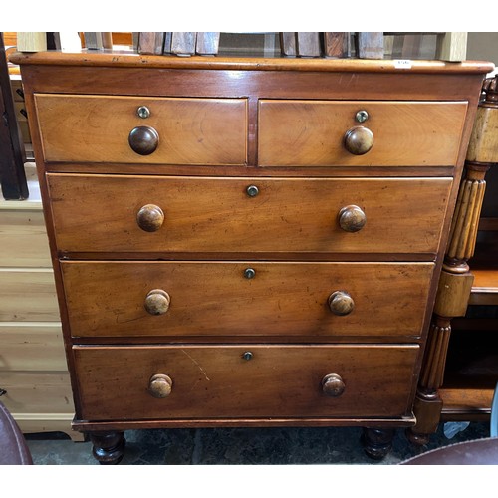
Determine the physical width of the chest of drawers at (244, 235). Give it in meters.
About 0.913 m.
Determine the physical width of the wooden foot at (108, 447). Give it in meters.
About 0.101 m.
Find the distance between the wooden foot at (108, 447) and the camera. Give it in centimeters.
About 188.1 cm.
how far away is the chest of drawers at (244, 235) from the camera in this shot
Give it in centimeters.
About 159.3 cm.
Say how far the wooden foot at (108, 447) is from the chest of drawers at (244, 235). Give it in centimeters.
About 74.3 cm.
